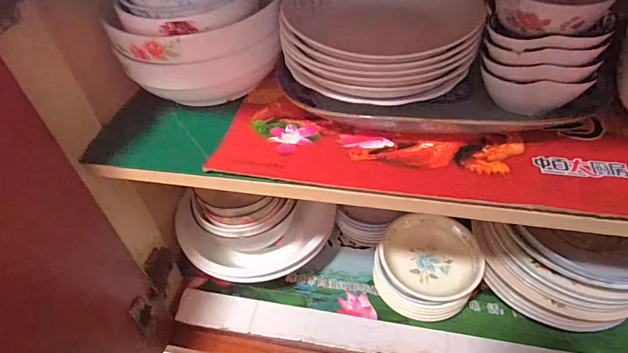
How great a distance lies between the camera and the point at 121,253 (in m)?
0.43

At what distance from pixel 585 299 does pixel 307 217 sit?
1.144 ft

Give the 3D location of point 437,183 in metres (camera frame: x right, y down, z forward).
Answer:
(0.099, 0.006, 0.335)

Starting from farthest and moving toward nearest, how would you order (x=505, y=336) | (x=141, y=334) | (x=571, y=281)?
(x=505, y=336) > (x=141, y=334) > (x=571, y=281)

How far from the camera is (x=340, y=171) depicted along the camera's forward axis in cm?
35.1

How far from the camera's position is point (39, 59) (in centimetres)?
34.3

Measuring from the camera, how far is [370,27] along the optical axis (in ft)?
1.31

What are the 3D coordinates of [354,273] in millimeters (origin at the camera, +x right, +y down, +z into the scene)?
(58, 138, 592)

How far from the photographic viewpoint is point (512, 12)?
12.25 inches

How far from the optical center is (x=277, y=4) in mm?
378

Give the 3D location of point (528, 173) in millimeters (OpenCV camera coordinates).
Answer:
(173, -2, 337)

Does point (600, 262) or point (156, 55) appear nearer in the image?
point (156, 55)

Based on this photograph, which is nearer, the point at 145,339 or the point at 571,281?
the point at 571,281

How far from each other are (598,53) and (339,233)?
0.42 m

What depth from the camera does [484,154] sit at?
1.169 feet

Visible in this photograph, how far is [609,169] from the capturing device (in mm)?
330

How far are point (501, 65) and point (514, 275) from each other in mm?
259

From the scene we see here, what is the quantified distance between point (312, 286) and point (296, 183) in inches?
11.26

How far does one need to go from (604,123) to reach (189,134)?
1.242 feet

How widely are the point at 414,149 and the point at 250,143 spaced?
14.7 centimetres

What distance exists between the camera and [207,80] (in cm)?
40.1

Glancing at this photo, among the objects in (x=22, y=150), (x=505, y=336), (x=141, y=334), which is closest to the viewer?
(x=22, y=150)

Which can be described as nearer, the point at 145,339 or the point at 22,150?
the point at 22,150
